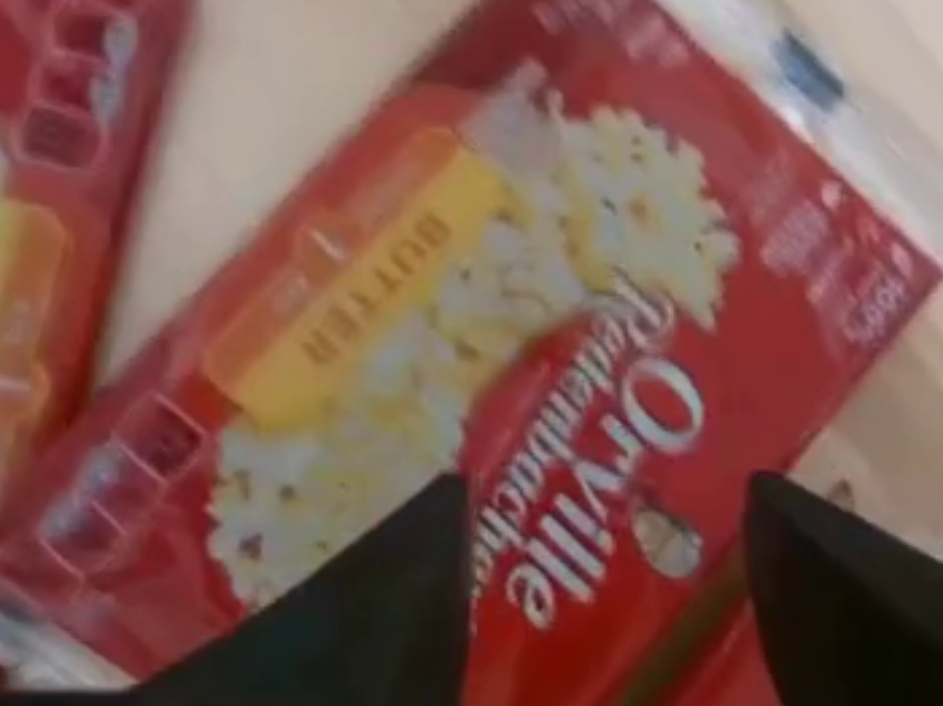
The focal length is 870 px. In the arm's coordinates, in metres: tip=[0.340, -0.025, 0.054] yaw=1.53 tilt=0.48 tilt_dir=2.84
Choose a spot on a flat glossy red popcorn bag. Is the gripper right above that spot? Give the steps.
Flat glossy red popcorn bag: at (486, 351)
Going straight down, the gripper lands at: (558, 484)
Error right in the picture ≈ -0.013 m
Error up in the picture ≈ 0.024 m
Picture right, in the arm's axes = (cos(yaw), sin(yaw)) = (cos(1.53), sin(1.53)) = (0.041, 0.999)
Picture up, in the arm's axes = (-sin(yaw), cos(yaw)) = (-0.999, 0.041)
Move = error right × picture right + error up × picture up = -0.013 × (0.041, 0.999) + 0.024 × (-0.999, 0.041) = (-0.025, -0.012) m
Target = tip + move = (0.340, -0.025) + (-0.025, -0.012) = (0.315, -0.037) m
Length of the move = √((-0.025)² + (-0.012)²) = 0.028 m
Lined up (within 0.02 m)? 0.028 ≥ 0.02, so no
